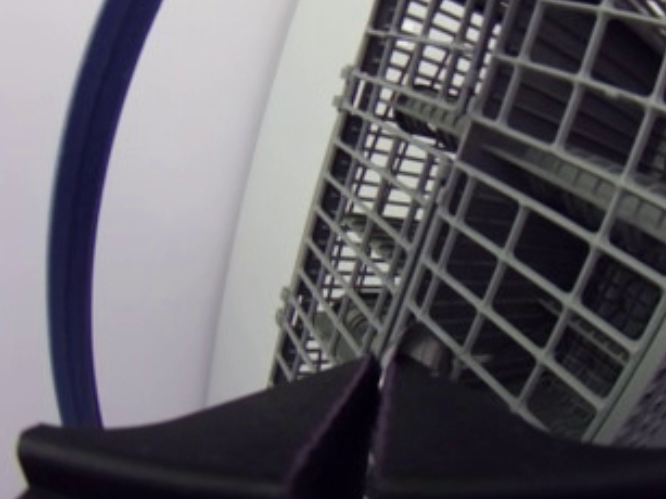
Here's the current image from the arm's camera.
The spot at pixel (233,109) or the spot at pixel (578,50), farther from camera?
[a] the spot at pixel (578,50)
[b] the spot at pixel (233,109)
Answer:
b
how much further is the spot at pixel (250,135) than the spot at pixel (510,111) from the cam
[a] 176.5 cm
[b] 322.6 cm
[c] 52.9 cm
[d] 96.6 cm
Answer:
c
Which of the spot at pixel (610,189) and the spot at pixel (220,367) is at the front, depth-wise?
[a] the spot at pixel (610,189)
[b] the spot at pixel (220,367)
Answer:
a
